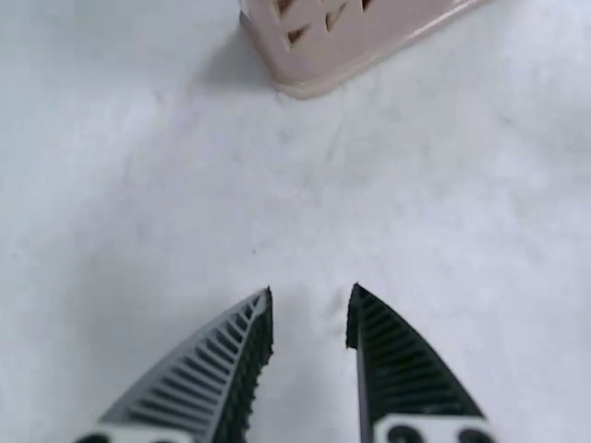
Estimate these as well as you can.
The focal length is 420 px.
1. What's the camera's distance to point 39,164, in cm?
Roughly 20.9 centimetres.
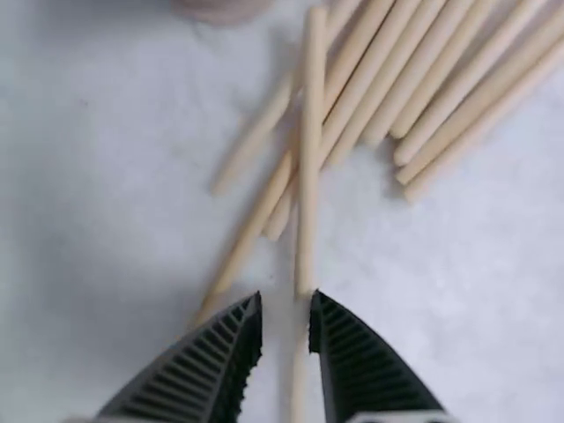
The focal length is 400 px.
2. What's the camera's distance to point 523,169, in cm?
Roughly 11.4 centimetres.
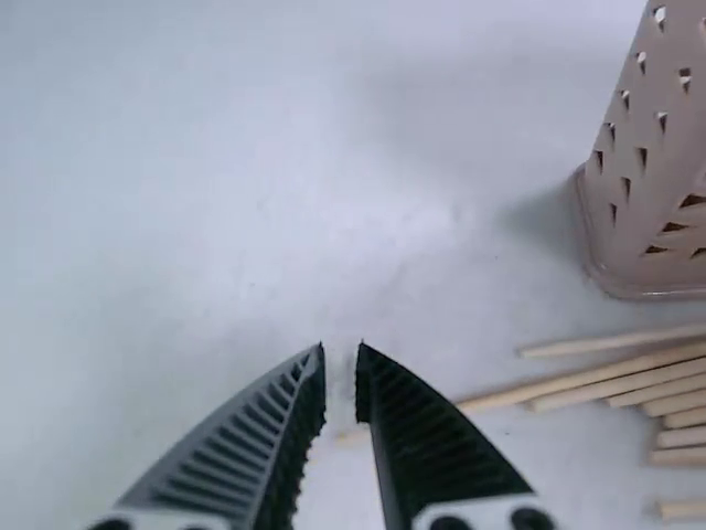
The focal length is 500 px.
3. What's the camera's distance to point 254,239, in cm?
Roughly 24.0 centimetres.
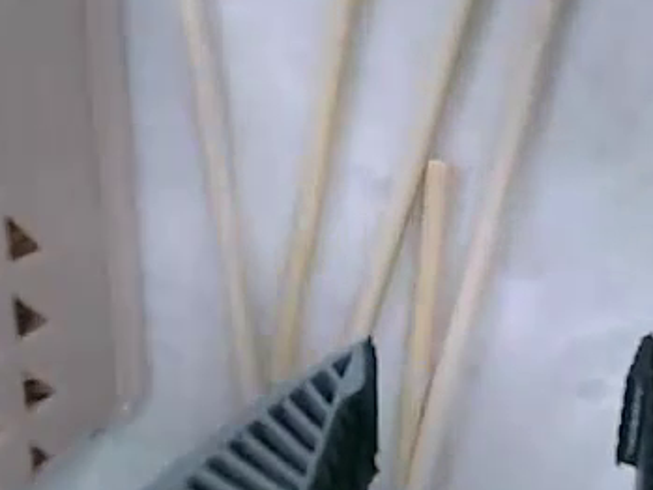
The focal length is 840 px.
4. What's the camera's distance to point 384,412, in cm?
Roughly 20.1 centimetres.
